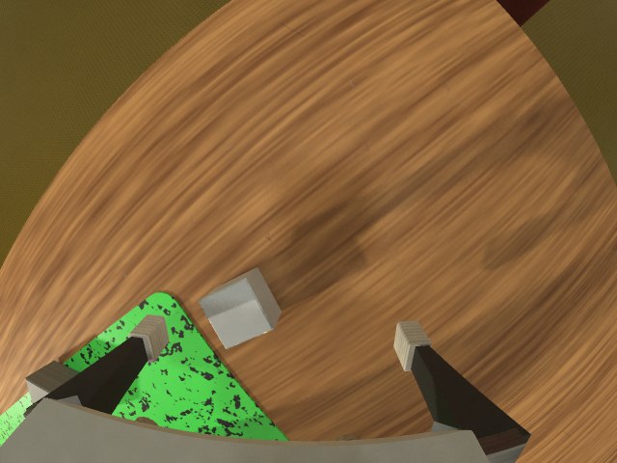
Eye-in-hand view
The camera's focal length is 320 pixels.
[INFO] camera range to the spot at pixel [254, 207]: 140 millimetres
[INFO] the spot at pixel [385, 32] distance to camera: 130 millimetres
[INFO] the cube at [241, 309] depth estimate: 120 millimetres
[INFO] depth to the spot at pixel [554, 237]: 133 millimetres
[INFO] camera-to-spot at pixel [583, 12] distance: 763 millimetres
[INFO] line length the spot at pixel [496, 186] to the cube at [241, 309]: 129 millimetres
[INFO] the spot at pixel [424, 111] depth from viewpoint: 132 millimetres
